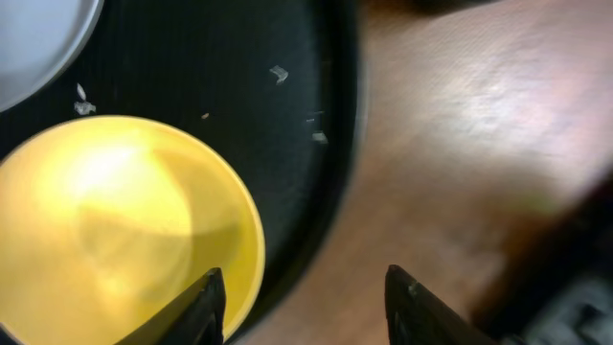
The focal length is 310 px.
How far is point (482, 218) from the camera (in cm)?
20.9
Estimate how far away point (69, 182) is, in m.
0.158
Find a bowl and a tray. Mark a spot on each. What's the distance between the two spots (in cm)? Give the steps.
Bowl: at (128, 212), depth ≈ 17.6 cm
Tray: at (184, 62), depth ≈ 17.0 cm
Difference across the image ≈ 9.0 cm
Depth difference = 17.6 - 17.0 = 0.6 cm
Total distance = √(difference across the image² + depth difference²) = √(9.0² + 0.6²) = 9.0 cm
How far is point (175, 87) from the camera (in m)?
0.172
